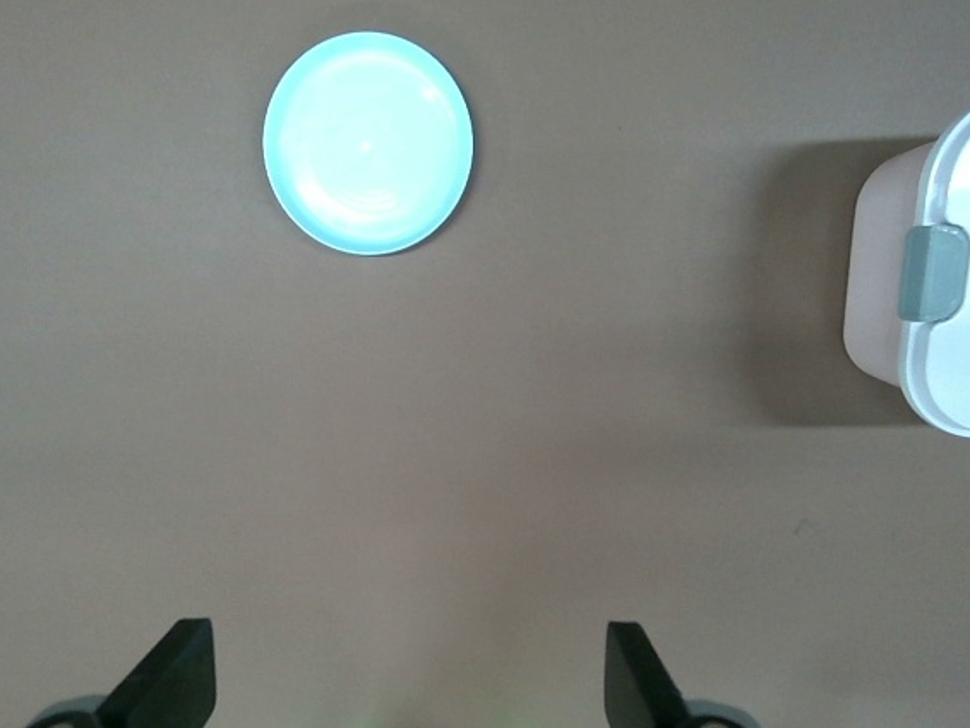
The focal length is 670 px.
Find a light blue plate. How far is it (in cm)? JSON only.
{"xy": [367, 127], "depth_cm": 58.9}
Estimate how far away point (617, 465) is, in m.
0.65
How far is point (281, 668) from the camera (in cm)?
71.9
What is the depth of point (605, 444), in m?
0.65
